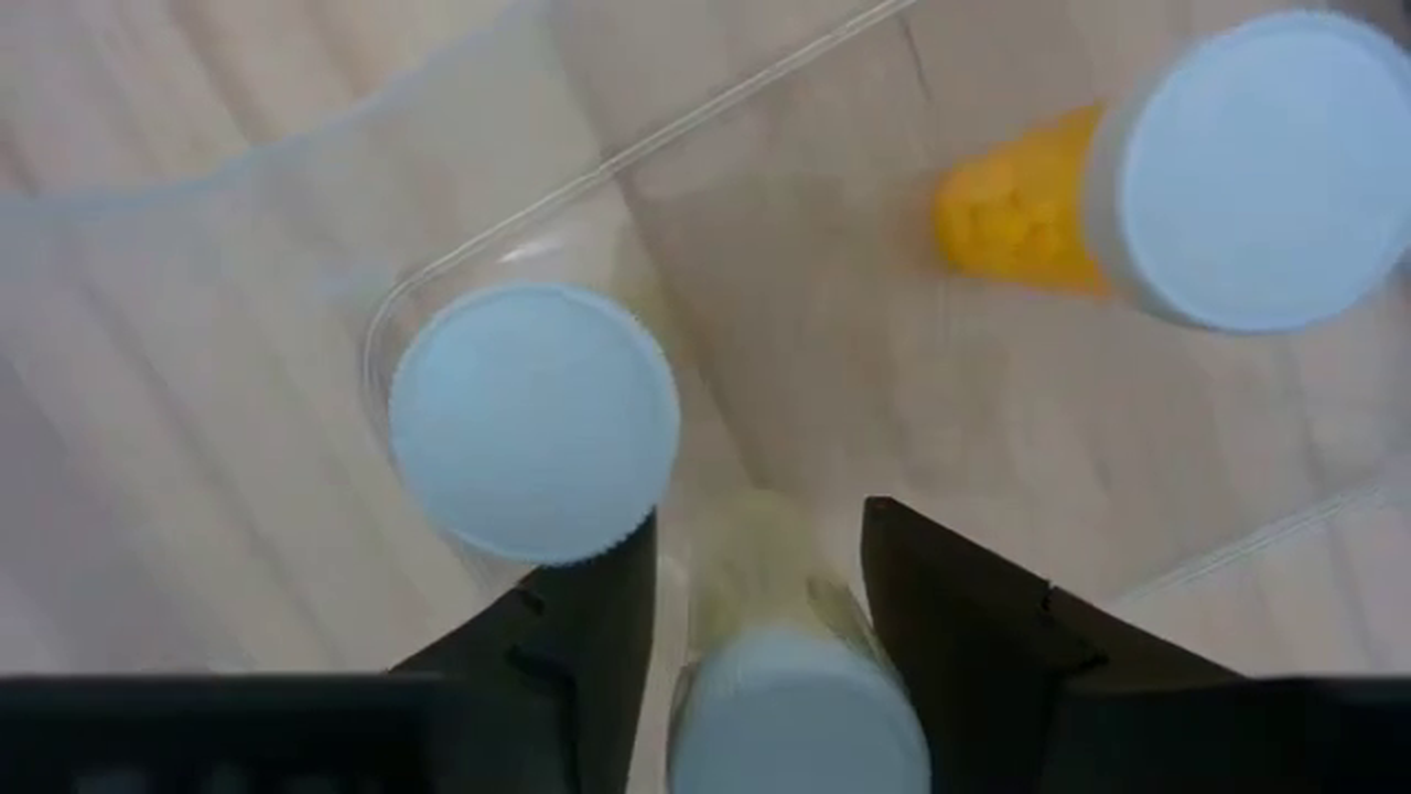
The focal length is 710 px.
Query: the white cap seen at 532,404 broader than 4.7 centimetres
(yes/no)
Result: No.
